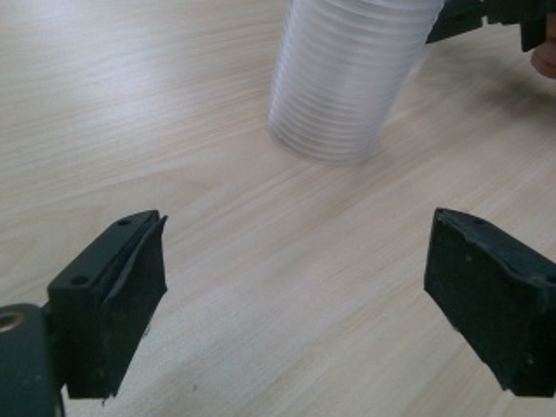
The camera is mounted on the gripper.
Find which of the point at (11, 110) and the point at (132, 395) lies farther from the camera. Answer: The point at (11, 110).
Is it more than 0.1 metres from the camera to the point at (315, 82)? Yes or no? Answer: Yes.
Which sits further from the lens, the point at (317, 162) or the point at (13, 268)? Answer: The point at (317, 162).
